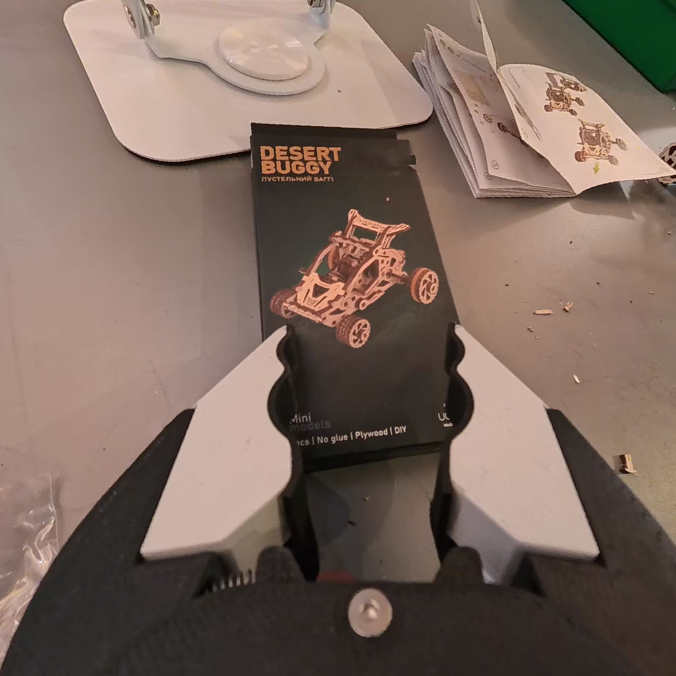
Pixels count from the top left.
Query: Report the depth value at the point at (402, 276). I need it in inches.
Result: roughly 7.0 inches
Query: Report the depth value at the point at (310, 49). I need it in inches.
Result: roughly 11.6 inches
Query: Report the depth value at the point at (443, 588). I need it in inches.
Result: roughly 1.9 inches
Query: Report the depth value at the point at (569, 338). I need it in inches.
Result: roughly 8.0 inches
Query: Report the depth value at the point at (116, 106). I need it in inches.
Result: roughly 9.4 inches
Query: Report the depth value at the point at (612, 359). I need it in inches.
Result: roughly 7.8 inches
